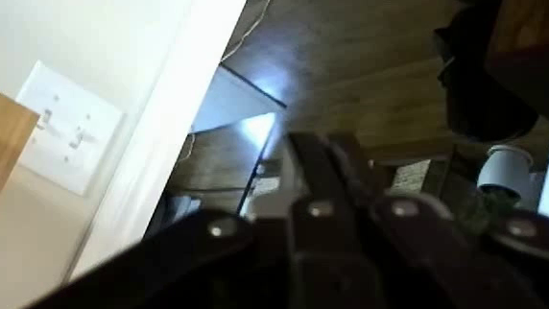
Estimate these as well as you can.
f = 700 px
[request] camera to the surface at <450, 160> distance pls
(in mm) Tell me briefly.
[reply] From where the picture was taken, the surface at <450, 160> is about 3734 mm away.
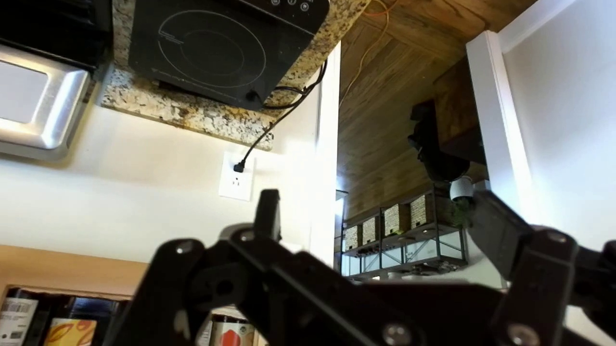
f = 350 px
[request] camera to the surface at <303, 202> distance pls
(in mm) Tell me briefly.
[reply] From where the picture was taken, the surface at <303, 202> is about 967 mm away.
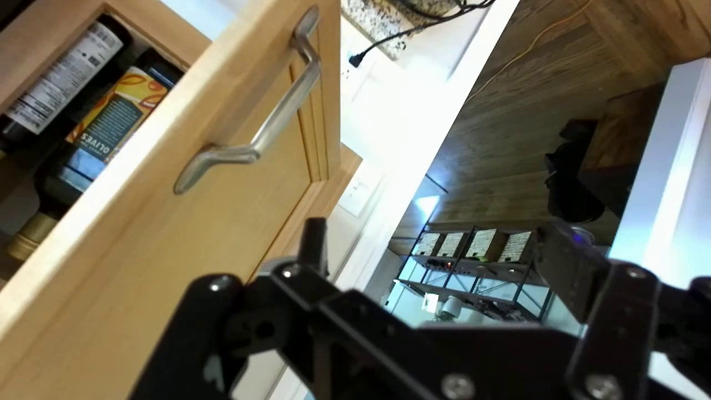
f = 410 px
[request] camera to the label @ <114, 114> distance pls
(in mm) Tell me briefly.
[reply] From where the picture was taken, the label @ <114, 114> is about 457 mm away.
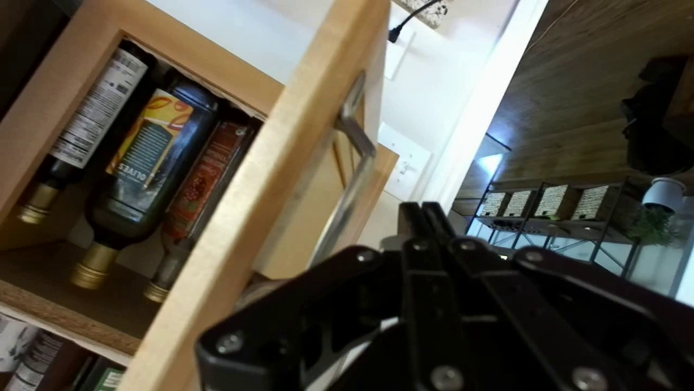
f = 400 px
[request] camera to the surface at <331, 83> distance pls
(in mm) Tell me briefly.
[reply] From where the picture was taken, the surface at <331, 83> is about 160 mm away.
